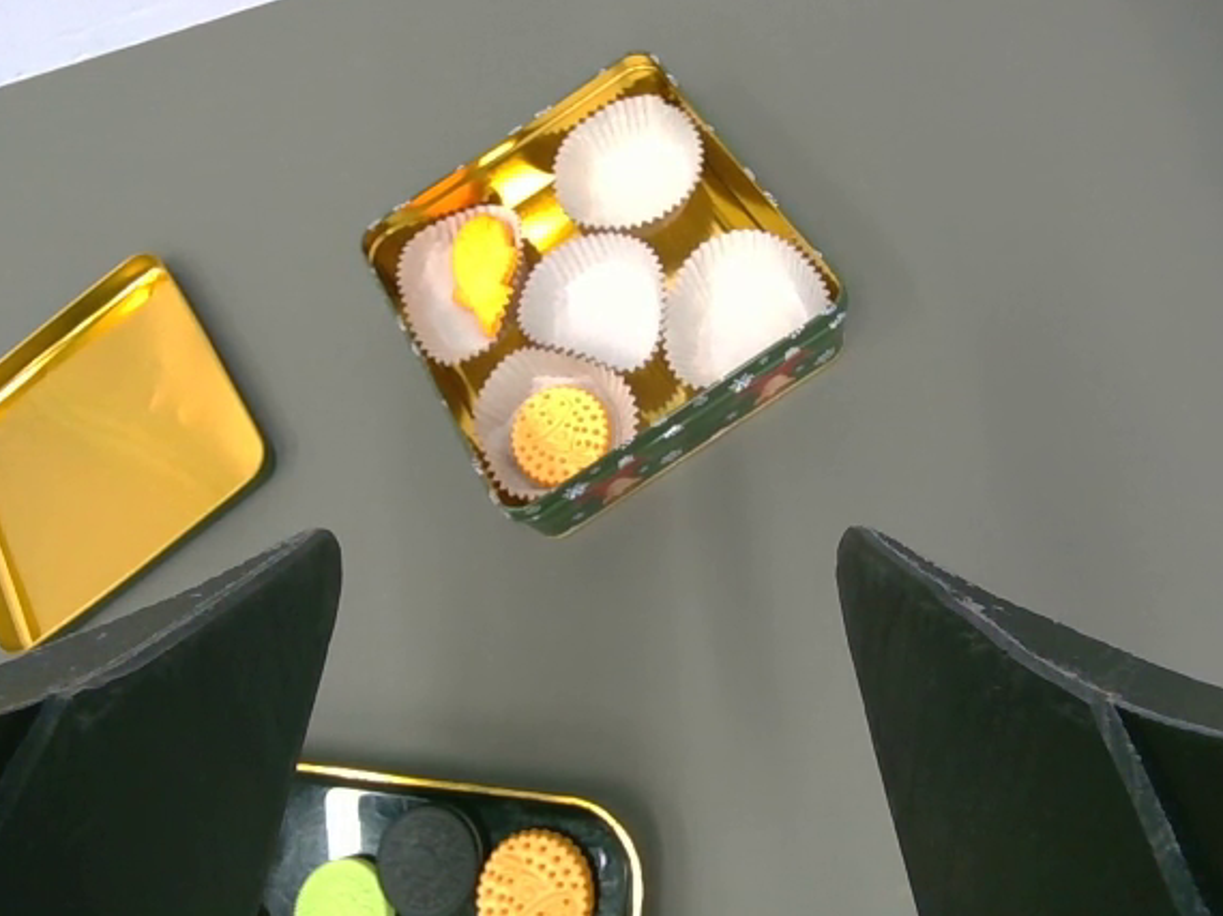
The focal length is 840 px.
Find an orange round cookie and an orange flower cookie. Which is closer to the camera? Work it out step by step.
Orange round cookie: at (537, 897), depth: about 33.1 cm
Orange flower cookie: at (485, 256), depth: about 41.4 cm
Comparison: 33.1 < 41.4
Answer: orange round cookie
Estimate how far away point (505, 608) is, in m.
0.384
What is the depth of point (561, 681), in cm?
36.8
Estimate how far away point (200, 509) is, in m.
0.439
